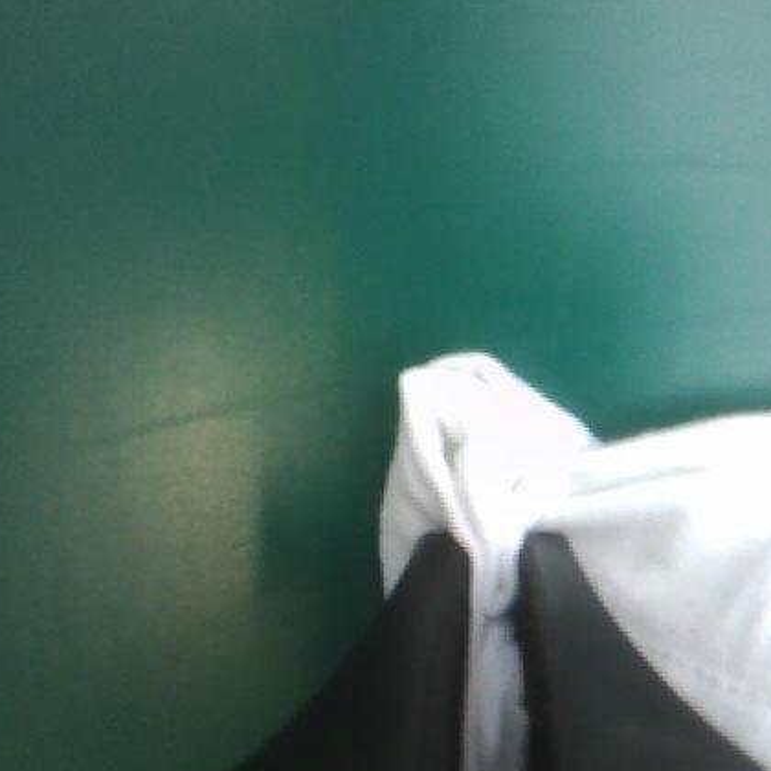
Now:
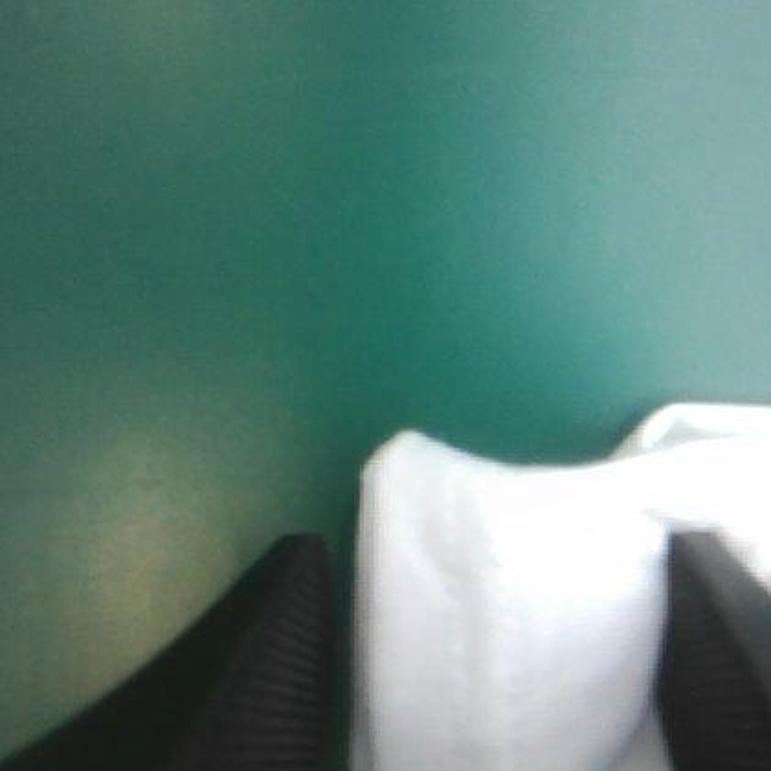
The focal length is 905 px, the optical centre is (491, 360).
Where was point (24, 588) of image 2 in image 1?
[80, 298]
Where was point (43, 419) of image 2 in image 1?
[77, 115]
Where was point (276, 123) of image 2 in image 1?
out of view
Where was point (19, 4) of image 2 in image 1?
out of view
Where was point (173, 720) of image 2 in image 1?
on the gripper
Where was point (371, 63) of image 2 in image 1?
out of view
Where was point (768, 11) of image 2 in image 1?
out of view
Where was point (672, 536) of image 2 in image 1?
moved
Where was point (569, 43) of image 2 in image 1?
out of view
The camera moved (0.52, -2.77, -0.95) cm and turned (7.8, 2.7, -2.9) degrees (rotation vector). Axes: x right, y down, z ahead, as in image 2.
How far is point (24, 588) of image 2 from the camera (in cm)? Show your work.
Same point in image 1: (80, 298)
Lens distortion: small
Corrected for the turn = (80, 298) rotated by (-7.8, -2.7, 2.9) degrees = (29, 399)
Shift in y = 399 - 588 = -189 px
Pixels from centre = 399 - 360 = 39 px
Depth = (focal length · move down - pixels from centre · move ahead) / shift = (905 · (-2.77) - 39 · (-0.95)) / (-189) = (-2506.85 - (-37.05)) / (-189) = -2469.8 / (-189) = 13.1 cm
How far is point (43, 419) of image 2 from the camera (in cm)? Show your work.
Same point in image 1: (77, 115)
Lens distortion: small
Corrected for the turn = (77, 115) rotated by (-7.8, -2.7, 2.9) degrees = (47, 218)
Shift in y = 218 - 419 = -201 px
Pixels from centre = 218 - 360 = -142 px
Depth = (focal length · move down - pixels from centre · move ahead) / shift = (905 · (-2.77) - (-142) · (-0.95)) / (-201) = (-2506.85 - 134.9) / (-201) = -2641.75 / (-201) = 13.1 cm
